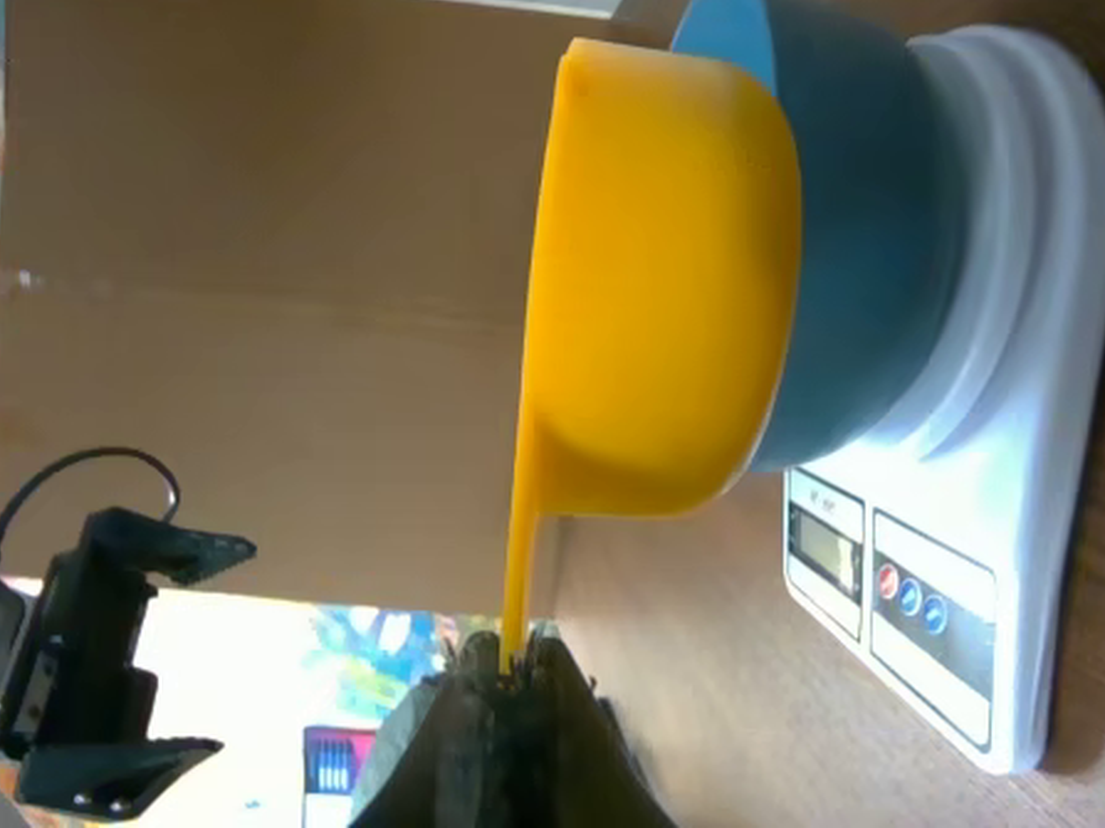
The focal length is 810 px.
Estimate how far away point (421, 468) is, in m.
1.09
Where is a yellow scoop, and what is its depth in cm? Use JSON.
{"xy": [663, 273], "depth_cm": 9.8}
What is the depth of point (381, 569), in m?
1.10
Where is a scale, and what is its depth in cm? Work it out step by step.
Location: (925, 530)
Opposite edges: (902, 699), (1002, 29)
Size in pixels = sqrt((1002 - 902)**2 + (699 - 29)**2) = 677 px
Actual size ~ 21.7 cm
Distance from the camera = focal length * actual size / size in pixels = 810 * 21.7 / 677 = 26.0 cm
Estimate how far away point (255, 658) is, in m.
2.73
